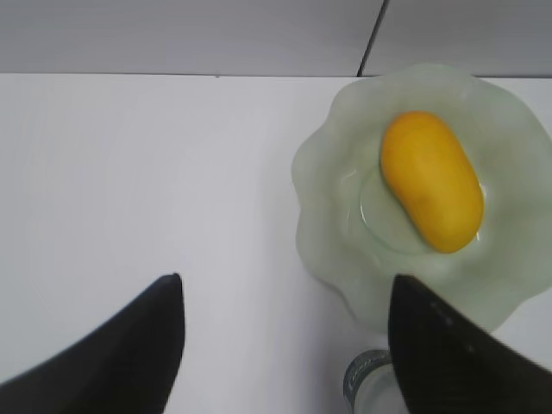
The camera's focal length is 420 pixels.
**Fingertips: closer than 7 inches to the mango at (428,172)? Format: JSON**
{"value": false}

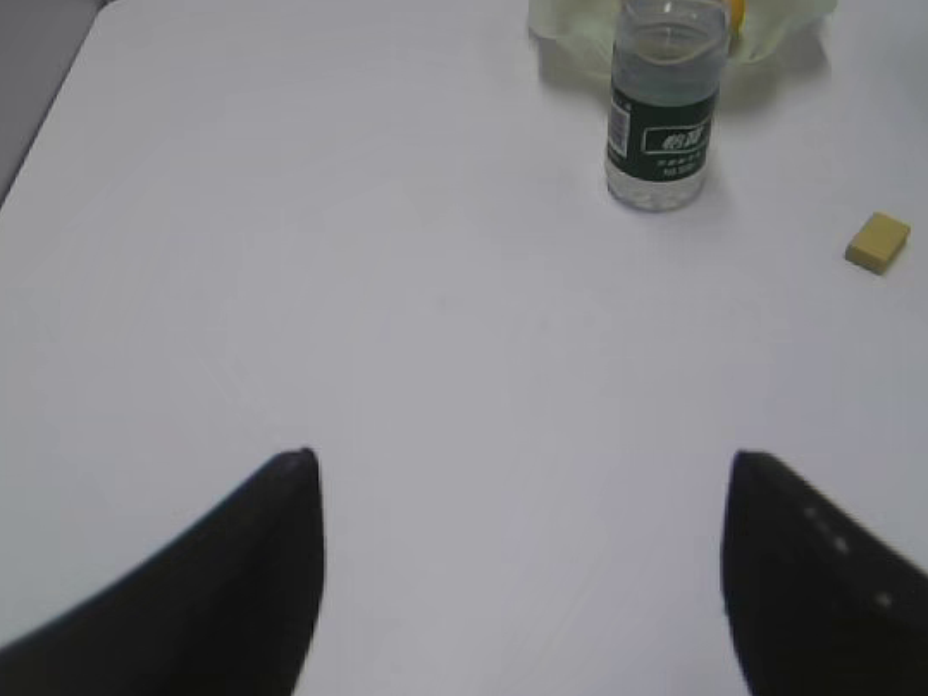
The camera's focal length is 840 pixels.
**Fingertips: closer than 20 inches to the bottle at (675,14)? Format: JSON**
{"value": true}

